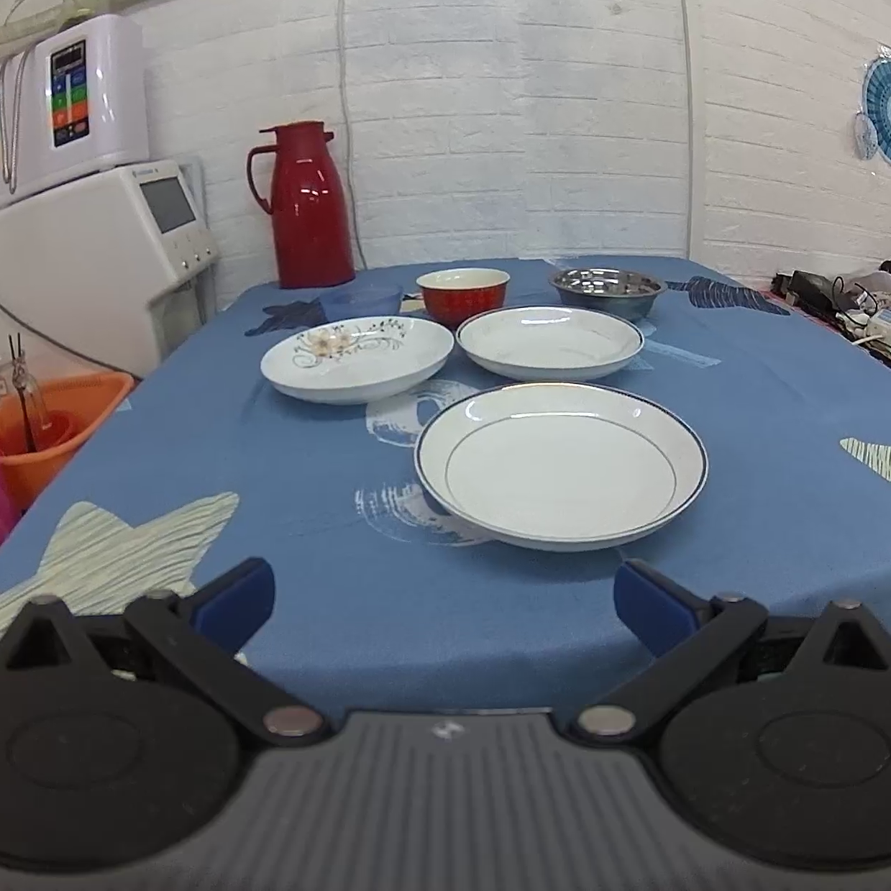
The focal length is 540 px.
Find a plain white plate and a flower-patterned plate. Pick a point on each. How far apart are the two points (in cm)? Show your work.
Plain white plate: pixel (550, 340), depth ~ 54.1 cm
Flower-patterned plate: pixel (357, 366), depth ~ 52.3 cm
Offset in the image plane ~ 19.6 cm
Depth offset = 54.1 - 52.3 = 1.8 cm
Distance = sqrt(offset in the image plane**2 + depth offset**2) = sqrt(19.6**2 + 1.8**2) = 19.7 cm
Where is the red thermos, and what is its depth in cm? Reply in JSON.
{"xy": [311, 204], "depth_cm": 82.8}
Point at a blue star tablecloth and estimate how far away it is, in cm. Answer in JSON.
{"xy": [307, 474], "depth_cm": 36.4}
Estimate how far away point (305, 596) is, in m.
0.263
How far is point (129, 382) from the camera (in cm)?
75.1
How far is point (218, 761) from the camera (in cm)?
4.8
